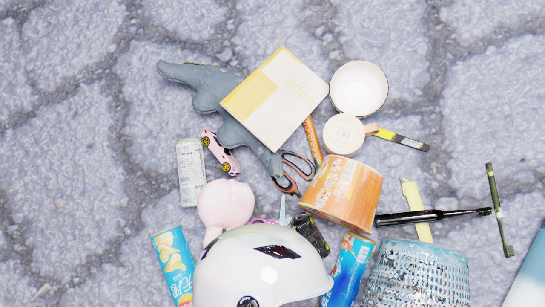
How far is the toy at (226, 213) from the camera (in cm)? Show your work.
Opposite edges: (205, 184), (205, 247)
Actual size ≈ 13.1 cm
Size in the image = 247 - 184 = 63 px
Focal length ≈ 390 px
Distance = focal length * actual size / size in the image = 390 * 13.1 / 63 = 81.1 cm
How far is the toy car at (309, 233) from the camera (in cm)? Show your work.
Opposite edges: (294, 216), (330, 252)
Actual size ≈ 10.6 cm
Size in the image = sqrt((330 - 294)^2 + (252 - 216)^2) = 51 px
Distance = focal length * actual size / size in the image = 390 * 10.6 / 51 = 81.1 cm
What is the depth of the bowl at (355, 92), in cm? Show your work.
Opposite edges: (329, 89), (388, 89)
Actual size ≈ 12.1 cm
Size in the image = 388 - 329 = 59 px
Distance = focal length * actual size / size in the image = 390 * 12.1 / 59 = 80.0 cm
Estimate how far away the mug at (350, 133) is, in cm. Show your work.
Opposite edges: (322, 130), (378, 130)
Actual size ≈ 11.2 cm
Size in the image = 378 - 322 = 56 px
Distance = focal length * actual size / size in the image = 390 * 11.2 / 56 = 78.0 cm
